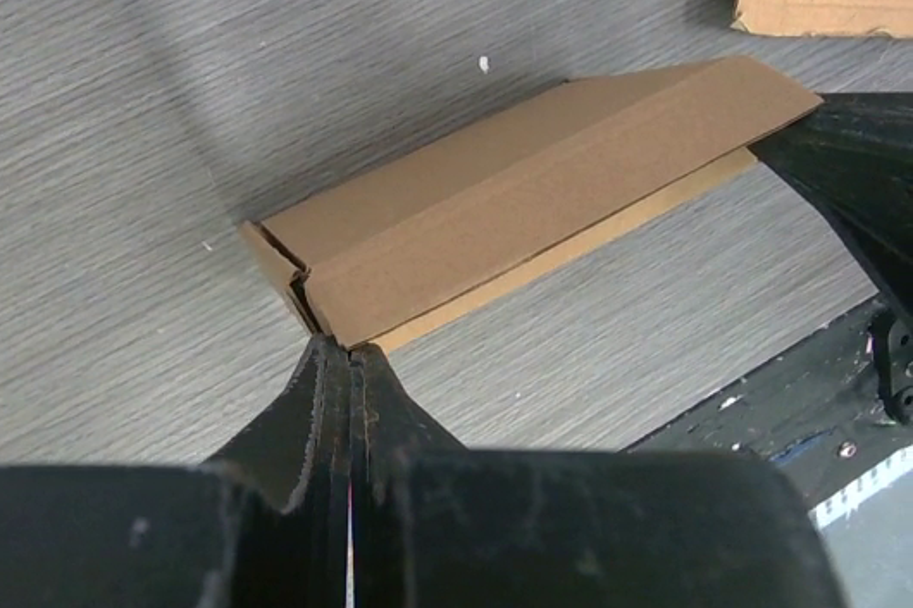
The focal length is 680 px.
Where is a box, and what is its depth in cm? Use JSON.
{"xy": [402, 250], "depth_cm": 14.3}
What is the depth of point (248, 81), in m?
0.213
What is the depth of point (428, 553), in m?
0.032
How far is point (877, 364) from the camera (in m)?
0.352
